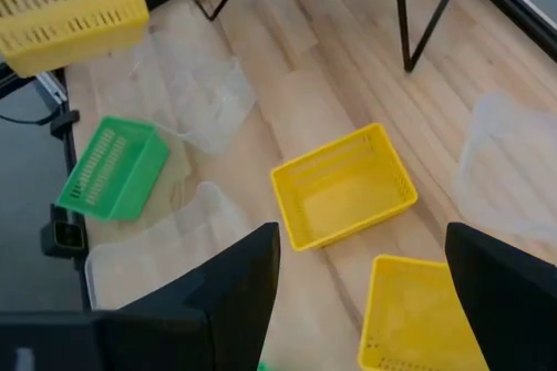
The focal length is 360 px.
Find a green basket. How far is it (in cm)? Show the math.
Location: (111, 181)
Endpoints: (83, 154), (152, 187)
Size in pixels = √((152 − 83)² + (187 − 154)²) = 76 px
Actual size ≈ 12.3 cm
Depth = focal length × actual size ÷ size in pixels = 360 × 12.3 ÷ 76 = 58.3 cm
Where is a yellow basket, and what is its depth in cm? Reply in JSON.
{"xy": [342, 187], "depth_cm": 48.2}
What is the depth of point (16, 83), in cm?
73.9
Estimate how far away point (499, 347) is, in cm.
7.9
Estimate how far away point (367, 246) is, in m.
0.45
